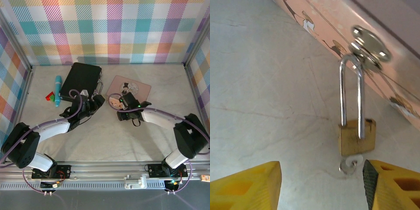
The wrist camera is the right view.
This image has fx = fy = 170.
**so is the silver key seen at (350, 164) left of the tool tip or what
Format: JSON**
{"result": false}

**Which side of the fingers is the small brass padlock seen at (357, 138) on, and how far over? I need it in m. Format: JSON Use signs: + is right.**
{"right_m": 0.027}

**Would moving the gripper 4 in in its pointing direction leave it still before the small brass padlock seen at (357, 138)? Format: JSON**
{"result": false}

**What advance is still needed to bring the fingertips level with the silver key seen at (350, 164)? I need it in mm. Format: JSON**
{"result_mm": 45}

